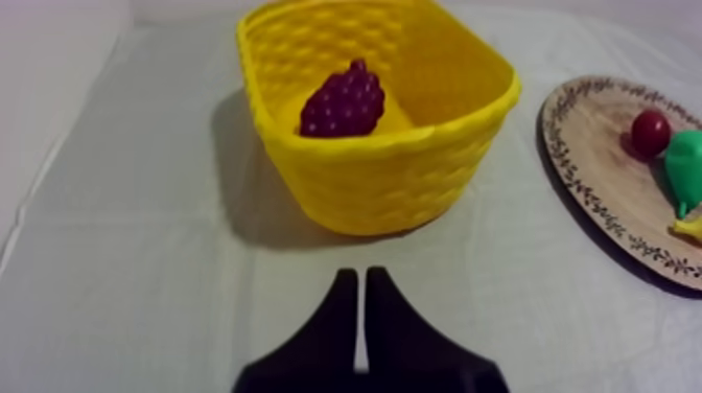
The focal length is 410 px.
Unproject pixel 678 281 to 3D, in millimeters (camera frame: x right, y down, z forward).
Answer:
(286, 71, 261)

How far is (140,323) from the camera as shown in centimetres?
26.7

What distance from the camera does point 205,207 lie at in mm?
338

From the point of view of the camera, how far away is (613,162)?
1.204 feet

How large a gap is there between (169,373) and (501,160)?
0.341 metres

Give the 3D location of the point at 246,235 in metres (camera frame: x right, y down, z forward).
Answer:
(-0.084, 0.029, 0.319)

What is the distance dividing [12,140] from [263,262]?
1.055ft

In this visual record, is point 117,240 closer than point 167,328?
No

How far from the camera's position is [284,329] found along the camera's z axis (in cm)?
26.8

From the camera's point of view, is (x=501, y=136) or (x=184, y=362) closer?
(x=184, y=362)

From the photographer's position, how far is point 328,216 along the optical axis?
28.9 cm

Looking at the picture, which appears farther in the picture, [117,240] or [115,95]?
[115,95]

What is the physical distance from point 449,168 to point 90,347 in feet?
0.987

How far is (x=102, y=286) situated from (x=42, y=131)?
24.0 cm

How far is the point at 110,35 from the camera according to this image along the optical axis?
516 mm

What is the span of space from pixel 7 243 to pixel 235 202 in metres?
0.265

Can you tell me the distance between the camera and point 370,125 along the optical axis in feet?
1.156

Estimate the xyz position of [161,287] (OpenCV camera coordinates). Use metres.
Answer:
(-0.148, 0.069, 0.287)

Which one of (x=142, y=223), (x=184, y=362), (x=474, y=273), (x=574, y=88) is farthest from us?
(x=574, y=88)

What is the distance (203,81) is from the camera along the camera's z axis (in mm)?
464

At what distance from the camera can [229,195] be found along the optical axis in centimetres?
34.6

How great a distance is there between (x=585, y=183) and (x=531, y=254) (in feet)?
0.342

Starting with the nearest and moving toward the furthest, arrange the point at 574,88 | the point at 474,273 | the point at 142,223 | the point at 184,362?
the point at 184,362
the point at 474,273
the point at 142,223
the point at 574,88
